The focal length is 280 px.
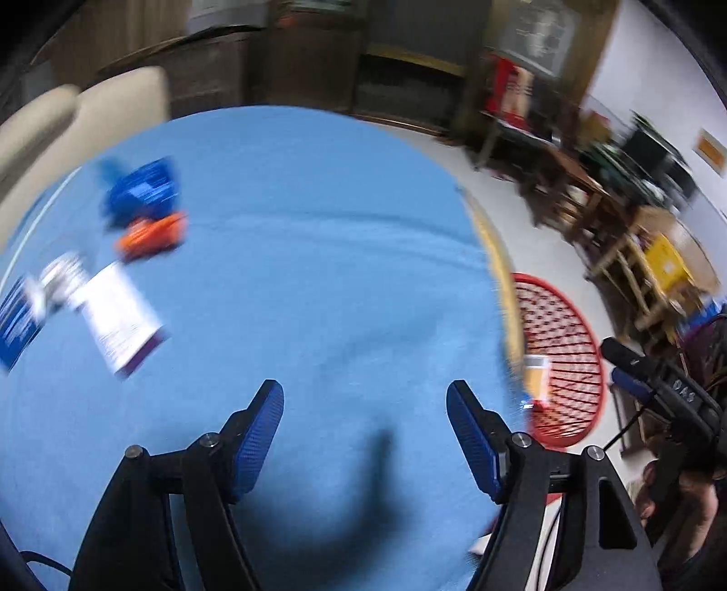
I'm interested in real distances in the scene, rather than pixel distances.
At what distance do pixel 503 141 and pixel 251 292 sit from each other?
2758 millimetres

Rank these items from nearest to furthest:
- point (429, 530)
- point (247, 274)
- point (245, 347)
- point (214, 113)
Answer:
point (429, 530)
point (245, 347)
point (247, 274)
point (214, 113)

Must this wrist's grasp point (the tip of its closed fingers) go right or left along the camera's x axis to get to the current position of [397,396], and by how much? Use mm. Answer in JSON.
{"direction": "right", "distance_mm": 25}

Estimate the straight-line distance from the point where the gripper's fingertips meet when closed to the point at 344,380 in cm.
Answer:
5.8

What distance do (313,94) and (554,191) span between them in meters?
1.790

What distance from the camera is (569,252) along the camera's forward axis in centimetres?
148.0

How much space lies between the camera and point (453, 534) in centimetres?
13.4

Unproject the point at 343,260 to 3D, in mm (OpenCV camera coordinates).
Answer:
(-16, -46, 246)

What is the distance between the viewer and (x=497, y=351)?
21.7cm

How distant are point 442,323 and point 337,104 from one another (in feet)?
7.787

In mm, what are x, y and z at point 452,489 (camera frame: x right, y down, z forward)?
(61, 119, 153)

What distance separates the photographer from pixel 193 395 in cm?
16.1

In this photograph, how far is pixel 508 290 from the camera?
256 millimetres

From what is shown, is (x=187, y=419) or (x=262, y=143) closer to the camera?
(x=187, y=419)

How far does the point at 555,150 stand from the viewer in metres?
1.378

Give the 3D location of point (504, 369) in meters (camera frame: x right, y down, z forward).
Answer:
(0.119, 0.048, 0.209)

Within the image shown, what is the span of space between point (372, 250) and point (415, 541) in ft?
0.791

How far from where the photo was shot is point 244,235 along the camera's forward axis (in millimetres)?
248

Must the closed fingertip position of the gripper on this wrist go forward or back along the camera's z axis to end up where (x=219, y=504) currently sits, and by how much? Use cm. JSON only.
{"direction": "back", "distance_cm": 8.4}

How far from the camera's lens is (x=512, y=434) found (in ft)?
0.239

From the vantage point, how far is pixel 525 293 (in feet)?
1.195

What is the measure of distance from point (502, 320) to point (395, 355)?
11.3cm

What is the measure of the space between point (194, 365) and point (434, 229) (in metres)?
0.268

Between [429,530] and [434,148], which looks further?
[434,148]

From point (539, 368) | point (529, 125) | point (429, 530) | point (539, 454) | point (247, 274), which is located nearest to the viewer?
point (539, 454)

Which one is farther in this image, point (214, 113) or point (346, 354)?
point (214, 113)

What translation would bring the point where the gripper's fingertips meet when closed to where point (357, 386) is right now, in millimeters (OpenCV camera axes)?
(-3, 16, 54)
